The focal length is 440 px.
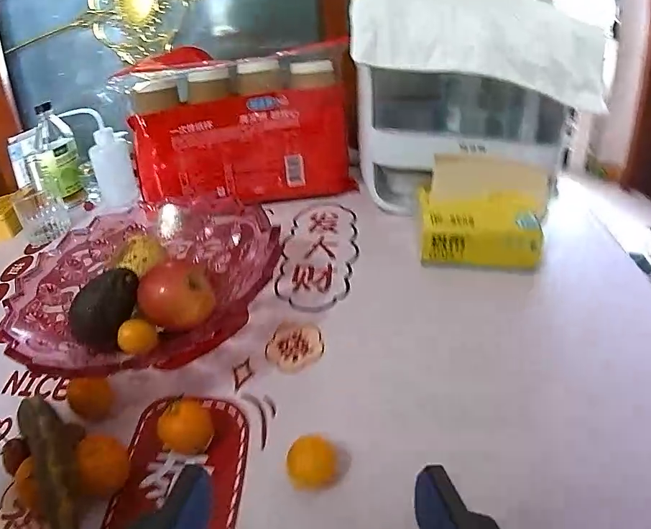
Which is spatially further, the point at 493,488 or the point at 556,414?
the point at 556,414

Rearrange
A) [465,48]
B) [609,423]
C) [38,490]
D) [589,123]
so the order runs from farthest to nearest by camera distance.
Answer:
1. [589,123]
2. [465,48]
3. [609,423]
4. [38,490]

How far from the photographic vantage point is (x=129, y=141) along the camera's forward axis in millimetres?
696

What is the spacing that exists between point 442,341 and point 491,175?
21.1 cm

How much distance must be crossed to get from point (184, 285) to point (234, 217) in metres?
0.120

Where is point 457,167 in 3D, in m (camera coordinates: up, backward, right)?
(0.114, -0.477, 0.148)

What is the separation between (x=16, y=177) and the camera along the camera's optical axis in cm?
71.6

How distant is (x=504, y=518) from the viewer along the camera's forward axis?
9.06 inches

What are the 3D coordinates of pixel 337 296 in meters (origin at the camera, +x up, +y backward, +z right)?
(-0.031, -0.426, 0.011)

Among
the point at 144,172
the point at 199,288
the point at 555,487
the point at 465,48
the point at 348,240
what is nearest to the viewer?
the point at 555,487

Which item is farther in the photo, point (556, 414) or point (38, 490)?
point (556, 414)

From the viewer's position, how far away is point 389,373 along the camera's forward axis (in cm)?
34.1

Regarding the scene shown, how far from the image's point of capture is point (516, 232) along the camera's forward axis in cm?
42.9

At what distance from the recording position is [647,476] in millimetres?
238

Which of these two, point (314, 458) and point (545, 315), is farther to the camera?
point (545, 315)

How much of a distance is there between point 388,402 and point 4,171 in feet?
2.915

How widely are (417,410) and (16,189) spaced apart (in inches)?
33.75

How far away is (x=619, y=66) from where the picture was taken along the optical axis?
2.351 meters

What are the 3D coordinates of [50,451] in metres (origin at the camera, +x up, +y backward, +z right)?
(-0.109, -0.218, -0.174)

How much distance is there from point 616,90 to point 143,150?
10.414 ft

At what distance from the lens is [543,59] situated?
409mm

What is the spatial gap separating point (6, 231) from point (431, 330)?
2.303 feet

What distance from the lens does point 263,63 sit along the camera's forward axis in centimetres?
52.9
